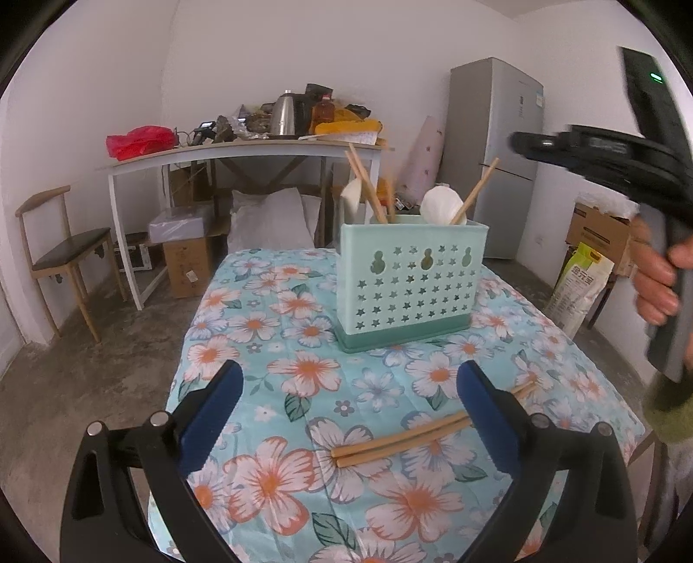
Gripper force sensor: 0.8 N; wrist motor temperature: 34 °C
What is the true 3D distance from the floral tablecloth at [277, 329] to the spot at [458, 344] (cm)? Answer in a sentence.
They're about 21.5cm apart.
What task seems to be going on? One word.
Tidying
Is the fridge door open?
No, the fridge door is closed.
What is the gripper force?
It reads 0.8 N
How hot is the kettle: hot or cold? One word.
Unknown
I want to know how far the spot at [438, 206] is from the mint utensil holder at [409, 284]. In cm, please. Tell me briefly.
Approximately 9.8cm.
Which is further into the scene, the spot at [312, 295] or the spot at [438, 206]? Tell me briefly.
The spot at [312, 295], by depth.
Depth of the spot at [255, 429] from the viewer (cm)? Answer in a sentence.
I'd estimate 18.3cm.
